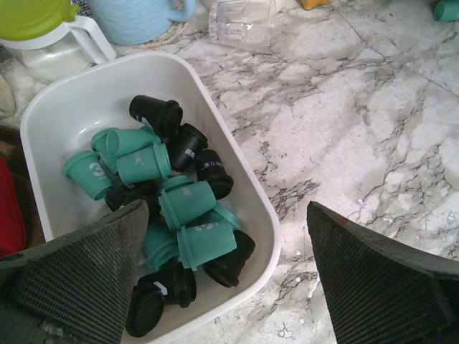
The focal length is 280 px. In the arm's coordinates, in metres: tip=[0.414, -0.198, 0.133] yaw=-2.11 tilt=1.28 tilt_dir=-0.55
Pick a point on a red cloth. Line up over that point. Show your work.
Red cloth: at (11, 222)
Where the gripper would land: (219, 234)
Gap right in the picture ≈ -0.176 m
Gap up in the picture ≈ 0.012 m
Picture right, in the arm's axes = (cos(yaw), sin(yaw)) = (cos(-2.11), sin(-2.11)) = (-0.513, -0.858)
Picture up, in the arm's axes = (-sin(yaw), cos(yaw)) = (0.858, -0.513)
Move = gap right × picture right + gap up × picture up = -0.176 × (-0.513, -0.858) + 0.012 × (0.858, -0.513) = (0.101, 0.145) m
New position = tip + move = (0.414, -0.198) + (0.101, 0.145) = (0.515, -0.053) m
Distance to move = √(0.101² + 0.145²) = 0.177 m
Lined up before moving (within 0.02 m)? 0.177 ≥ 0.02, so no
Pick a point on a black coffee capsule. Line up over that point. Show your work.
Black coffee capsule: at (211, 171)
Where the gripper would land: (219, 234)
Gap right in the picture ≈ -0.008 m
Gap up in the picture ≈ 0.060 m
Picture right, in the arm's axes = (cos(yaw), sin(yaw)) = (cos(-2.11), sin(-2.11)) = (-0.513, -0.858)
Picture up, in the arm's axes = (-sin(yaw), cos(yaw)) = (0.858, -0.513)
Move = gap right × picture right + gap up × picture up = -0.008 × (-0.513, -0.858) + 0.060 × (0.858, -0.513) = (0.056, -0.024) m
New position = tip + move = (0.414, -0.198) + (0.056, -0.024) = (0.470, -0.222) m
Distance to move = √(0.056² + (-0.024)²) = 0.061 m
Lined up before moving (within 0.02 m)? 0.061 ≥ 0.02, so no
